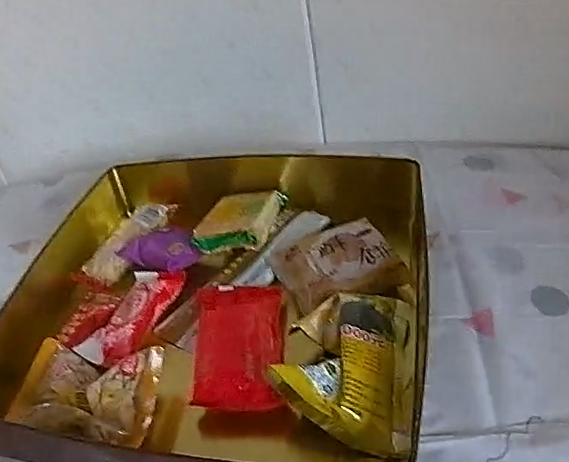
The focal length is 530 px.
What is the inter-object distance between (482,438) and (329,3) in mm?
413

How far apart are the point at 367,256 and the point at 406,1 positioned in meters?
0.278

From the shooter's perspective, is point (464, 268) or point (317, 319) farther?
point (464, 268)

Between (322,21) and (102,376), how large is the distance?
0.390 m

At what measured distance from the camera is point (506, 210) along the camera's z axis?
0.438m

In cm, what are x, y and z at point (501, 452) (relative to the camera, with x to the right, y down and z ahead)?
(12.5, 12.0, 26.3)

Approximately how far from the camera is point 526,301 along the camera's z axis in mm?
352

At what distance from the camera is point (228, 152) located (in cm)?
59.4

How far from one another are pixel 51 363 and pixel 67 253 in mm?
122

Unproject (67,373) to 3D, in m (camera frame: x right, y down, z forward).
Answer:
(-0.139, 0.088, 0.311)

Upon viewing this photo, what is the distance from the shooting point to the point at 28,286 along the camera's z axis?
0.368 m

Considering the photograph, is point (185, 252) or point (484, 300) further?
point (185, 252)

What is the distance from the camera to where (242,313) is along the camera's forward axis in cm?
35.0

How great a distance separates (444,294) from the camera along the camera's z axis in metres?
0.367

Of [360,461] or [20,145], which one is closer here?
[360,461]

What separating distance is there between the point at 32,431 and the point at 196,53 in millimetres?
408

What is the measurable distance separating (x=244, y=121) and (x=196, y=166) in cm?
12.4

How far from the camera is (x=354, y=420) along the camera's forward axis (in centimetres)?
26.2

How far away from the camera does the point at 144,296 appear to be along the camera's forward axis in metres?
0.378

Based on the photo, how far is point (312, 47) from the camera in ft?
1.716

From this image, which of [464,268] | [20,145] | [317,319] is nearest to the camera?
[317,319]

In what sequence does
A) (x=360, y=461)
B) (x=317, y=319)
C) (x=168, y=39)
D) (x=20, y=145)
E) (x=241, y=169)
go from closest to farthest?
(x=360, y=461)
(x=317, y=319)
(x=241, y=169)
(x=168, y=39)
(x=20, y=145)

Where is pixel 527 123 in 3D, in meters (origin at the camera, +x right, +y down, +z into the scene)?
(0.264, -0.127, 0.537)
